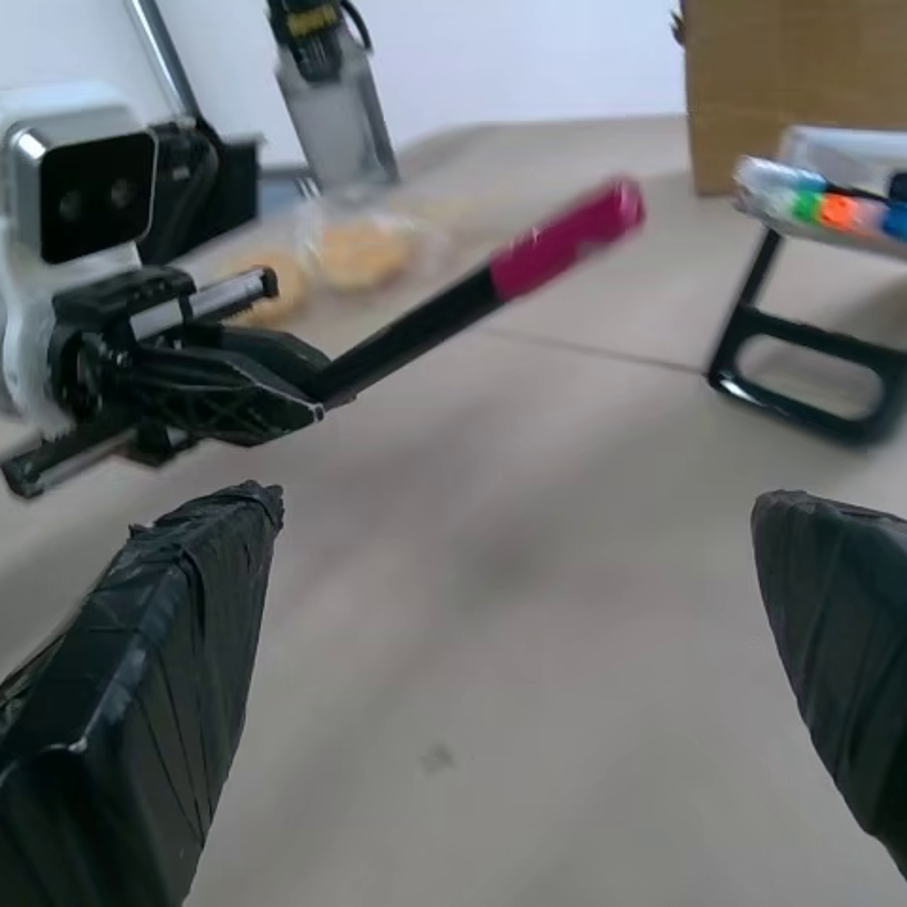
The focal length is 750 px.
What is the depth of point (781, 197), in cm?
25.8
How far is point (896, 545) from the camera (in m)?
0.07
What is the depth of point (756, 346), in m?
0.30
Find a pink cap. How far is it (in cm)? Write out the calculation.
Position in the image: (605, 216)
Endpoints: (494, 283), (642, 195)
Span in pixels = √((642 − 494)² + (283 − 195)²) = 172 px
Real span ≈ 4.1 cm
Depth = focal length × real span ÷ span in pixels = 750 × 4.1 ÷ 172 = 17.9 cm
